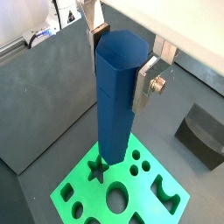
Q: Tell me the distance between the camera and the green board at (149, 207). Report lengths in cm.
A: Maybe 29.9 centimeters.
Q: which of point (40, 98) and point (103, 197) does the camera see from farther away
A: I'd go with point (40, 98).
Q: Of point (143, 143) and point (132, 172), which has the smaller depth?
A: Closer: point (132, 172)
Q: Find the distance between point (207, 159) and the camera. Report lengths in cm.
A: Looks like 37.1 centimeters.
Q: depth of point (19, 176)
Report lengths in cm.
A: Maybe 38.2 centimeters.
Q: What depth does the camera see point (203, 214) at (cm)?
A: 33.3 centimeters or so.
